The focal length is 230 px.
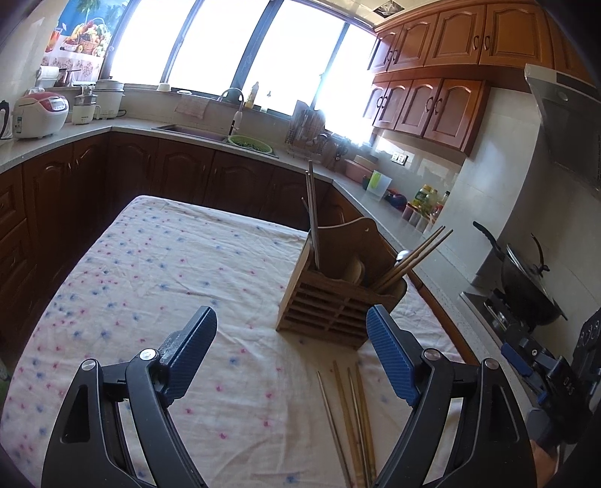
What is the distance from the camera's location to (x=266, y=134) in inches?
64.40

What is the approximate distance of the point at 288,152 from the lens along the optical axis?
163.8cm

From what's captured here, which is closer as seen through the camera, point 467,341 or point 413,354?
point 413,354

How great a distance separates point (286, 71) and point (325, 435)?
2.17 meters

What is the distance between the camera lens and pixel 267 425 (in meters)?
0.20

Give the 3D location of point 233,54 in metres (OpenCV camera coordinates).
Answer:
(-0.463, -1.606, 1.405)

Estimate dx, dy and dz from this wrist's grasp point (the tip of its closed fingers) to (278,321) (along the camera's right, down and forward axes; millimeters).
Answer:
(-15, 76, 197)

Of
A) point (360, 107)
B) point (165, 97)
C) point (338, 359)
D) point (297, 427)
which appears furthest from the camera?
point (360, 107)

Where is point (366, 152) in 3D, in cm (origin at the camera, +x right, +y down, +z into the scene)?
(69.8, -84.9, 188.7)

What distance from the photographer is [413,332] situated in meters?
0.42

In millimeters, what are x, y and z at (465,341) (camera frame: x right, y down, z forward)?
(430, 232, 407)

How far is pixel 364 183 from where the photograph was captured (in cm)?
149.0

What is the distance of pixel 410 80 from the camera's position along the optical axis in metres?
1.09

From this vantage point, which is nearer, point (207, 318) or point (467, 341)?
point (207, 318)

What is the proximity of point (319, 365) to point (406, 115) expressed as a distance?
1.47 metres

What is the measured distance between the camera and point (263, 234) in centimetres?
55.3

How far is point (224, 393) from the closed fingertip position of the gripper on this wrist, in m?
0.17

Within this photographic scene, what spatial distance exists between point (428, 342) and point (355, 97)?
2062mm

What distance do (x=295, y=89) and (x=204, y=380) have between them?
81.34 inches

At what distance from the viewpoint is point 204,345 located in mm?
94

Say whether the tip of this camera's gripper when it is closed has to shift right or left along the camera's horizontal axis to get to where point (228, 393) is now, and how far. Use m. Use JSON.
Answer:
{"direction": "left", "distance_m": 0.067}

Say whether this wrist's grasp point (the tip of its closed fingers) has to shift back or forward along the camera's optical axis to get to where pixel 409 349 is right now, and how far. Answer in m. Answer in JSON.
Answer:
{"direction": "back", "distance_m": 0.056}

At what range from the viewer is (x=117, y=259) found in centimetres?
30.7

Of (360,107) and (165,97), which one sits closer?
(165,97)

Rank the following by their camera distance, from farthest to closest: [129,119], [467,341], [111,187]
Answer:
[129,119], [111,187], [467,341]

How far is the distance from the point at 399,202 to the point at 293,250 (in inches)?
43.80

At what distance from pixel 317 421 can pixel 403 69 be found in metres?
1.70
